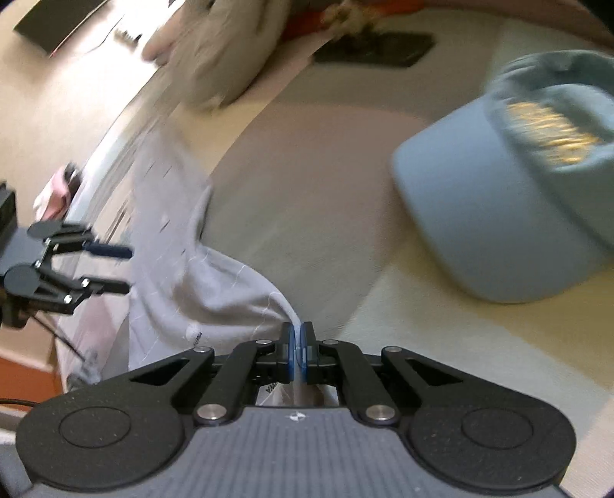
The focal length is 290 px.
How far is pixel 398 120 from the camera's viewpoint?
0.651 ft

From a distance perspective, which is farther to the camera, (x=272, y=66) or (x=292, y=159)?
(x=272, y=66)

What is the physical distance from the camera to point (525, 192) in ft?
0.337

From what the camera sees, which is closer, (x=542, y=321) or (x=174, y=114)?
(x=542, y=321)

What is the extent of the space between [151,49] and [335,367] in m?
1.421

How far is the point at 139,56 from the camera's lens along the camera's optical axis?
1259 millimetres

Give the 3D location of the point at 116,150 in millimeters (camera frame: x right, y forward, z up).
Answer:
(-545, 669, 335)

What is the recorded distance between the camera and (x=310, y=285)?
18.9cm

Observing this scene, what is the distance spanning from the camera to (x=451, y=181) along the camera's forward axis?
13.1cm

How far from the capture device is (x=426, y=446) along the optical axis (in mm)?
44

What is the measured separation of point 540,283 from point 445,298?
0.182ft

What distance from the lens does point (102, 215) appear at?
49.9 cm

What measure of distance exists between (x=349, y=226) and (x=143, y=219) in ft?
1.046

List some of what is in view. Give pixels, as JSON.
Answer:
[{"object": "grey trousers", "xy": [215, 295]}]

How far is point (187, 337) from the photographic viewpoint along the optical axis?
7.88 inches

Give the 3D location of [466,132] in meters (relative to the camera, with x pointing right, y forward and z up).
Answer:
(0.096, 0.134, 0.076)

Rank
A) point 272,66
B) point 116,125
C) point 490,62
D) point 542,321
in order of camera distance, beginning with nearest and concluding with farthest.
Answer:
point 542,321 → point 490,62 → point 272,66 → point 116,125

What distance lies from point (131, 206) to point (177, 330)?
1.055ft
